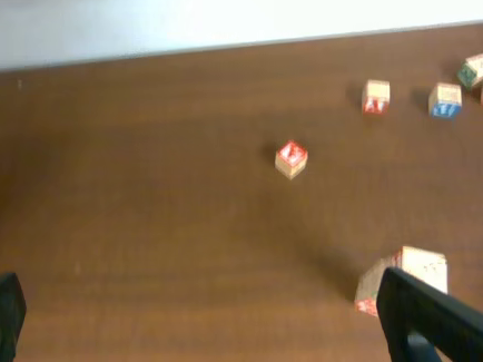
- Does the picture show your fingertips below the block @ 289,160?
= yes
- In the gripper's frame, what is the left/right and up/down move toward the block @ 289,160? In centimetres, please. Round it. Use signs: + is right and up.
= 11, -13
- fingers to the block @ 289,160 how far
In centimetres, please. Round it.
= 39
